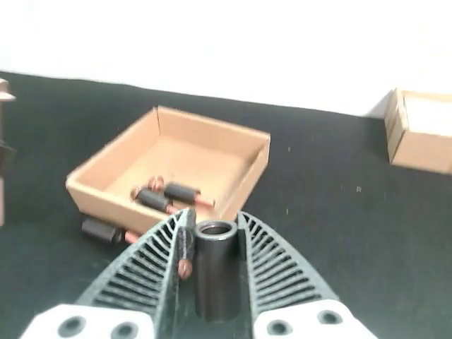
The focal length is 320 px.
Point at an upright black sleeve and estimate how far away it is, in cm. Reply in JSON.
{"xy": [215, 264], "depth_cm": 12.6}
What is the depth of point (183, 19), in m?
0.476
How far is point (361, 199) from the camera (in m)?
0.358
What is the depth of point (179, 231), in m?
0.119
